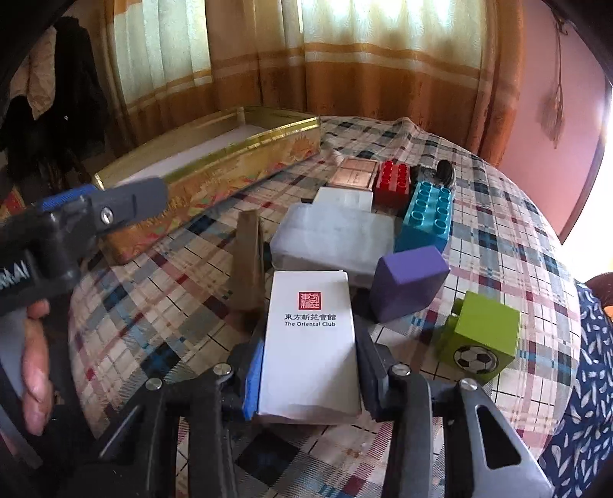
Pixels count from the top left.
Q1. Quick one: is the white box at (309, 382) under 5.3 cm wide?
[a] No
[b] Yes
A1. b

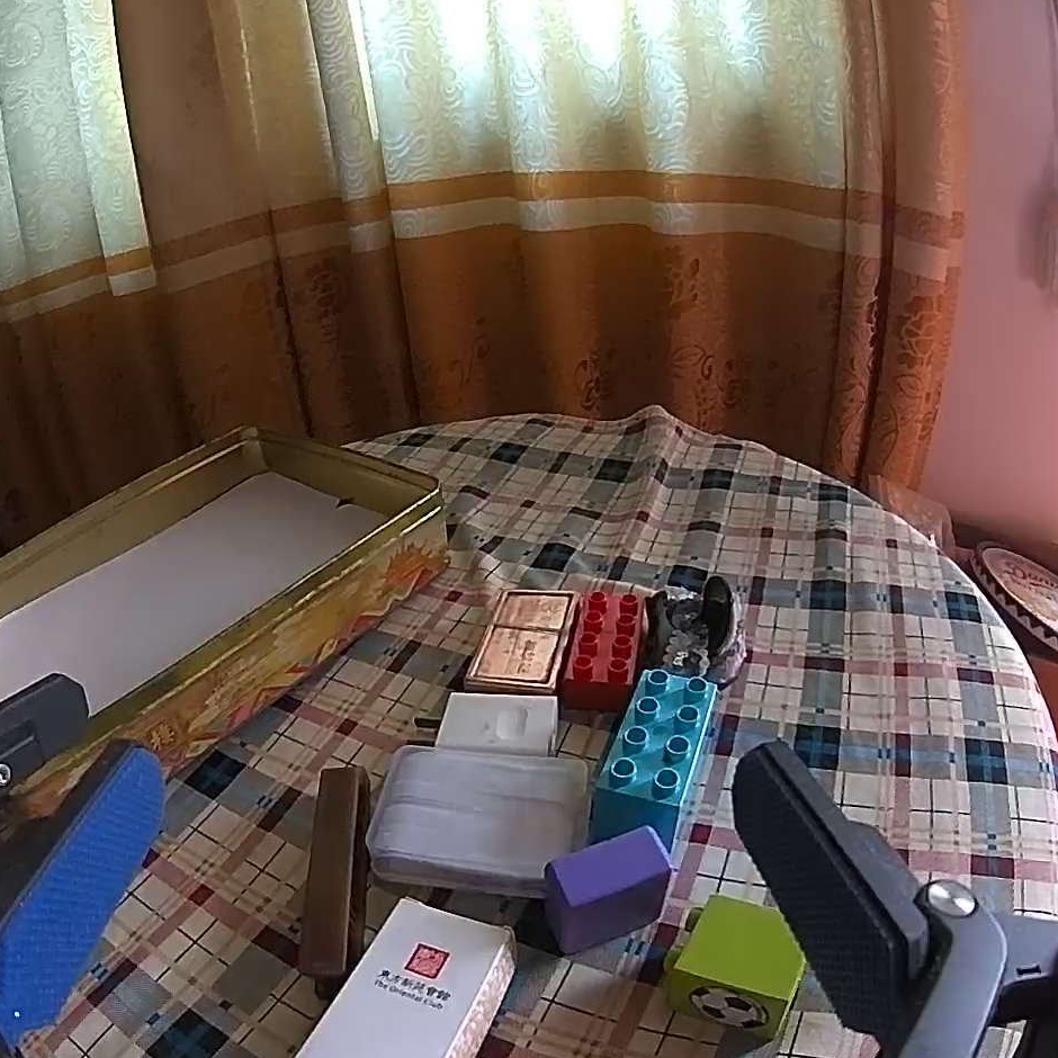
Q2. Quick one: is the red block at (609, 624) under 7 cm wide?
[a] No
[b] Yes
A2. b

